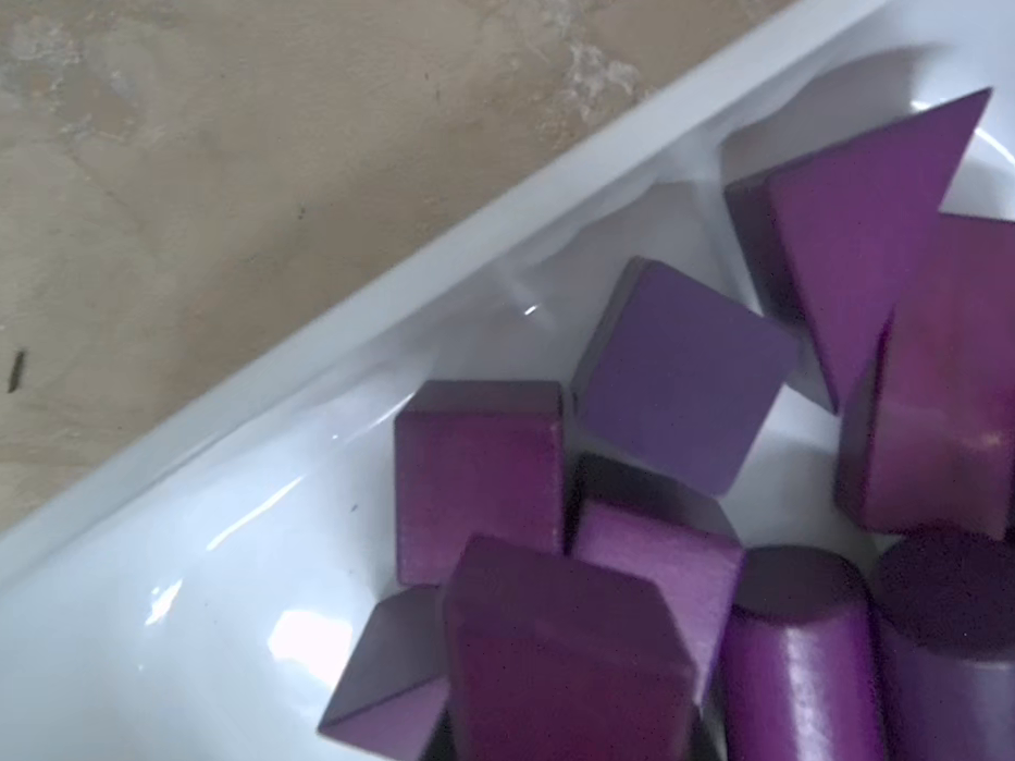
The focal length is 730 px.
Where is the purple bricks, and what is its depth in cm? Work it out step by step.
Location: (951, 388)
Opposite edges: (917, 527), (960, 218)
Span in the image = √((960 − 917)² + (527 − 218)²) = 312 px
Actual span ≈ 5.6 cm
Distance from the camera = focal length × actual span ÷ span in the image = 730 × 5.6 ÷ 312 = 13.1 cm
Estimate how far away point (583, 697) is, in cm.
7.0
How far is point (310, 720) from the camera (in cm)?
16.0
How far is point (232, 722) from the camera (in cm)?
16.0
